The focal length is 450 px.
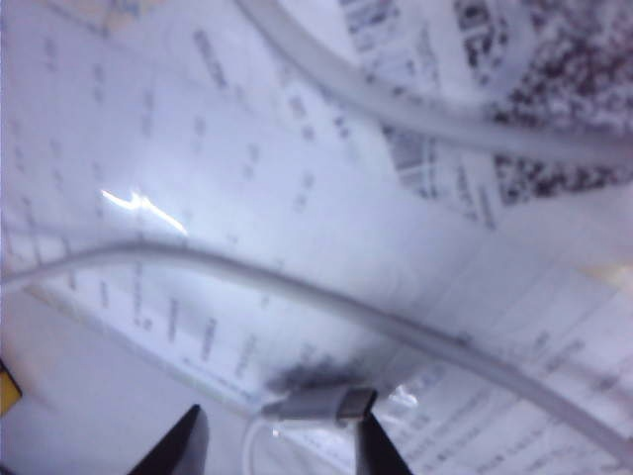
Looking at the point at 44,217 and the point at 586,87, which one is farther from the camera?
the point at 44,217

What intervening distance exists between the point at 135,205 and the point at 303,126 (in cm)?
5.0

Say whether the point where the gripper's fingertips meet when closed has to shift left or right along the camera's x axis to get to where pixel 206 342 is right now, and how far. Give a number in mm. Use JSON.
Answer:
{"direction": "left", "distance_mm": 23}

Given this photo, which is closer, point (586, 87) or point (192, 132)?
point (586, 87)

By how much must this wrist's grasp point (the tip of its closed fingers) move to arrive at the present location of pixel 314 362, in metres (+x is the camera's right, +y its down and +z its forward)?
(0.007, -0.006, 0.016)

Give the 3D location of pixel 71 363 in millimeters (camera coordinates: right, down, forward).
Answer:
(-95, 48, 172)

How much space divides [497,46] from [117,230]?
0.095 meters

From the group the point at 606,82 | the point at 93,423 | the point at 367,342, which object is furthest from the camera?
the point at 93,423

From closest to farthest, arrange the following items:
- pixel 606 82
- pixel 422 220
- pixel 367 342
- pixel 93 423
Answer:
1. pixel 606 82
2. pixel 422 220
3. pixel 367 342
4. pixel 93 423

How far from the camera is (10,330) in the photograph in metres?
0.177

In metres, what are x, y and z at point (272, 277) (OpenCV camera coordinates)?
(-0.011, 0.009, 0.100)

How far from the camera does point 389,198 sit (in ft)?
0.260

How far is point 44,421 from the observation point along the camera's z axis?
0.710ft

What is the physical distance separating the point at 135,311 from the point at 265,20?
93 mm

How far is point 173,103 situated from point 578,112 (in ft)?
0.224

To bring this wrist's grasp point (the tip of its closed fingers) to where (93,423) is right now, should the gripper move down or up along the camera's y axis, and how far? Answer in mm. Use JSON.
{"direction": "down", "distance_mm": 43}

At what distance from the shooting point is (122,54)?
85mm

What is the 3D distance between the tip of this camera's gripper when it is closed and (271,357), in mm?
23

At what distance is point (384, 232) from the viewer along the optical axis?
0.273ft

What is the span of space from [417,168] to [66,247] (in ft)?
0.338

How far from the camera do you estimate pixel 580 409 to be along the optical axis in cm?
9.0

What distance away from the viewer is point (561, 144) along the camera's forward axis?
6.5 centimetres

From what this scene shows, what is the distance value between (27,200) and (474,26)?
0.119 meters

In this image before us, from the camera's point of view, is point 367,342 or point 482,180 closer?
point 482,180

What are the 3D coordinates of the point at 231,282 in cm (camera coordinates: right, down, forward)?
(-2.1, 1.1, 10.5)

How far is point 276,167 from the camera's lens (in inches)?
3.33

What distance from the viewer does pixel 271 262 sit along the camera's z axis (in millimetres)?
99
